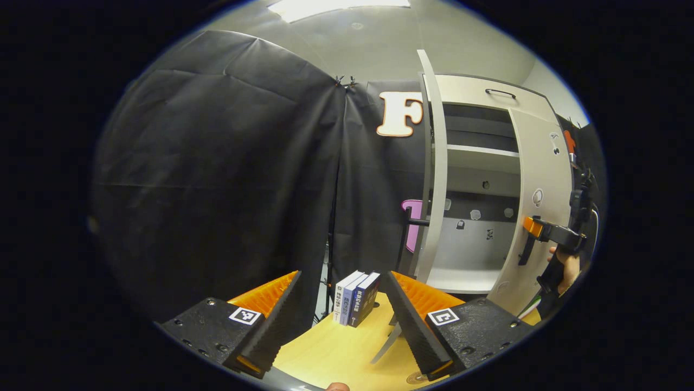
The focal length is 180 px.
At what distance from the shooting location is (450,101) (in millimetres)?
348

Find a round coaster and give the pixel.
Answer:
[417, 377]

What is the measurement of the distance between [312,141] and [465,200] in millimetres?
658

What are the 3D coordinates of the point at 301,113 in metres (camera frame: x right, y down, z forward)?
(-0.165, -0.356, 0.563)

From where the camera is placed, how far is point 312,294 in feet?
2.397

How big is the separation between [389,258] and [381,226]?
0.184 m

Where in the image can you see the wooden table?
[336, 353]

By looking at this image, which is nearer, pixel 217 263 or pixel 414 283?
pixel 414 283

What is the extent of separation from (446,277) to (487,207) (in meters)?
0.345

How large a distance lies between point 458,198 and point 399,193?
0.846ft

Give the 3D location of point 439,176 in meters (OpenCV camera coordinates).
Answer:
(0.106, -0.028, 0.175)

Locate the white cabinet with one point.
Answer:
[477, 87]

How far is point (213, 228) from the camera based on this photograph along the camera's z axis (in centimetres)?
35.2

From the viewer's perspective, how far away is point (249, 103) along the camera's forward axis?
1.211ft

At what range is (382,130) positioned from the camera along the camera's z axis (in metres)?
0.737

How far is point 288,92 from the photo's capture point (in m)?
0.485

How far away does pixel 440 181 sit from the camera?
0.175 metres

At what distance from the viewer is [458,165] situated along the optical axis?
0.556 meters
